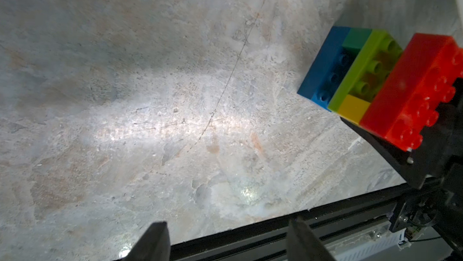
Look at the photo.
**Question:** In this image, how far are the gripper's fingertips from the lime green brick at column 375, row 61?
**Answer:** Around 5.9 inches to the lime green brick at column 375, row 61.

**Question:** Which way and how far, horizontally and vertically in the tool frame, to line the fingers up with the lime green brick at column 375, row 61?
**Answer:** Aligning the claw with the lime green brick at column 375, row 61 in the end effector's frame takes 4.2 inches to the right and 1.8 inches up.

